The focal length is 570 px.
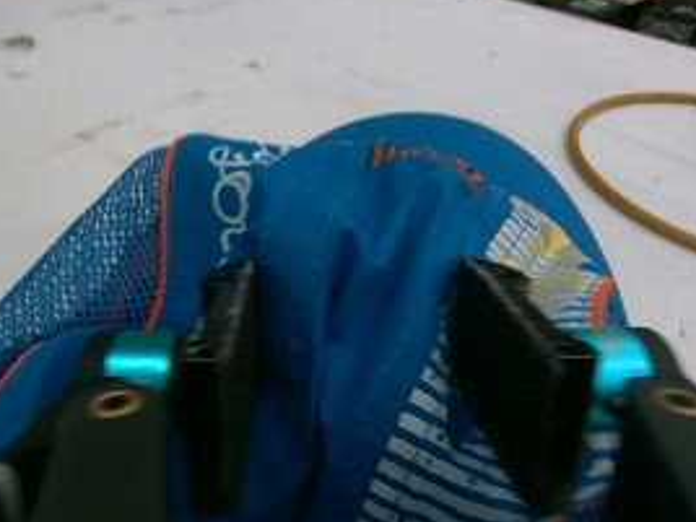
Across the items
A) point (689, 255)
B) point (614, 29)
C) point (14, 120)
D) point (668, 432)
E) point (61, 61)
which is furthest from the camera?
point (614, 29)

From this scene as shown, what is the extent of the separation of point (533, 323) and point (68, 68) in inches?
13.06

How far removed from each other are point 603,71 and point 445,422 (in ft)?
1.118

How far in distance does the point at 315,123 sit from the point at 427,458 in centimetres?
21.5

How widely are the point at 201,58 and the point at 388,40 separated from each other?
0.127 metres

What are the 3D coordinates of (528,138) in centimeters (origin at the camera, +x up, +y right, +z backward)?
(6.1, 8.9, -29.0)

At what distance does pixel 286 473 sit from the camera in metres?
0.109

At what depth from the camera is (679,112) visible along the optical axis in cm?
32.4

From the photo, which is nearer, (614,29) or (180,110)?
(180,110)

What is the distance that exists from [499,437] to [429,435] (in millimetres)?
15

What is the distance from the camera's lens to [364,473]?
0.351 ft

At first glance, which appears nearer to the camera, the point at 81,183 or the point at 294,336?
the point at 294,336

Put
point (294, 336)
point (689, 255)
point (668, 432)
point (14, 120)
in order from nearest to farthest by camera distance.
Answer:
point (668, 432) → point (294, 336) → point (689, 255) → point (14, 120)

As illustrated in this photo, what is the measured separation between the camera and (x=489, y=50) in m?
0.383

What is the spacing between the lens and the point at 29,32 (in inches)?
14.40

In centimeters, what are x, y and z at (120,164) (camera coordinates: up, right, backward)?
(4.3, -10.2, -24.5)

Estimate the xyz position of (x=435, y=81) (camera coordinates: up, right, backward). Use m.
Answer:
(0.105, 0.050, -0.338)

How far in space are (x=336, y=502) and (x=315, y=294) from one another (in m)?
0.043

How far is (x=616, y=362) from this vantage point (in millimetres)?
76

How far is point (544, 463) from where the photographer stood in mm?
75

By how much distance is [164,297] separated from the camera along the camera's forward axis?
0.116 meters

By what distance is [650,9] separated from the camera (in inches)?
60.88

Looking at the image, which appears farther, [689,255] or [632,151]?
[632,151]
